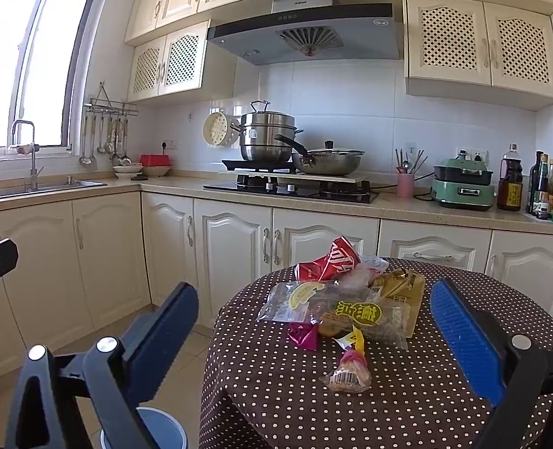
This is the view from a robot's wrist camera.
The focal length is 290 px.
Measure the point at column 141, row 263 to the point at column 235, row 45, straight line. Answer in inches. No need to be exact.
51 in
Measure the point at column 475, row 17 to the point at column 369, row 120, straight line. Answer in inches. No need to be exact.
31 in
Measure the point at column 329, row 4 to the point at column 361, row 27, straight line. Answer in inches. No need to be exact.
8 in
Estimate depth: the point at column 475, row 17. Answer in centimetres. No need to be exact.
80 cm
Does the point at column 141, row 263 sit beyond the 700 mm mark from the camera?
yes
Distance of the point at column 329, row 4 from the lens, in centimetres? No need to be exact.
103 cm
